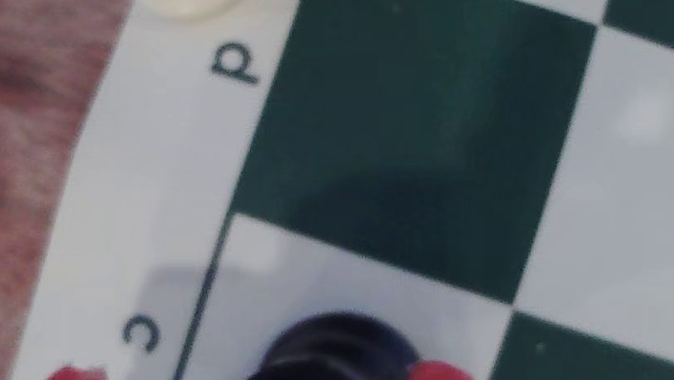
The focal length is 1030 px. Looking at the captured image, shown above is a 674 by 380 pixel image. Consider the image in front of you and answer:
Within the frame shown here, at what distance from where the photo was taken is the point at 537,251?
0.119 metres

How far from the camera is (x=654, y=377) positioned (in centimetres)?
11.6

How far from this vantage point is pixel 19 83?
0.130 metres

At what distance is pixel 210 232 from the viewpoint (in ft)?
0.408

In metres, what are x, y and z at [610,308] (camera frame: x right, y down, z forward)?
(0.033, 0.014, 0.118)

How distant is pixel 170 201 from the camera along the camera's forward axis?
4.93 inches

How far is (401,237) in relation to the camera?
4.78 inches

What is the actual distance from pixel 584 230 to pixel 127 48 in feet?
0.201

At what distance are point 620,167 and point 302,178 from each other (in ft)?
0.127

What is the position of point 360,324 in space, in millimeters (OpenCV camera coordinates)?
(3, 15, 116)

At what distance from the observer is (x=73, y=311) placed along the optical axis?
0.413ft

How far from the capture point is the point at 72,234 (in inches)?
4.98

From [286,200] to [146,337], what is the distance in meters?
0.025

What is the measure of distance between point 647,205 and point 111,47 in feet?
0.230

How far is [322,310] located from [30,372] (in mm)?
39

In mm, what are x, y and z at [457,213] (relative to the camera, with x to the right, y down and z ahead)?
(14, 3, 121)

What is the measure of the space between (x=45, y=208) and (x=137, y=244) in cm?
1.4

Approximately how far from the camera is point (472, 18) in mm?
122
